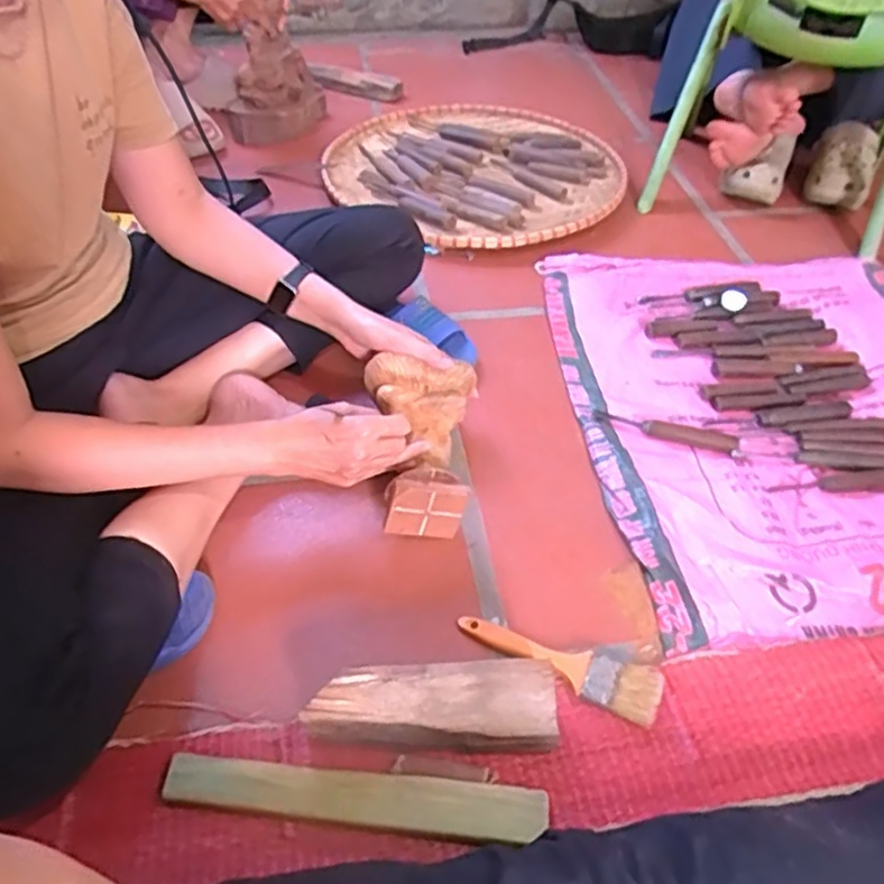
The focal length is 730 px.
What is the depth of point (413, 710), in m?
0.555
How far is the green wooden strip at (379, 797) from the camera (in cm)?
55.0
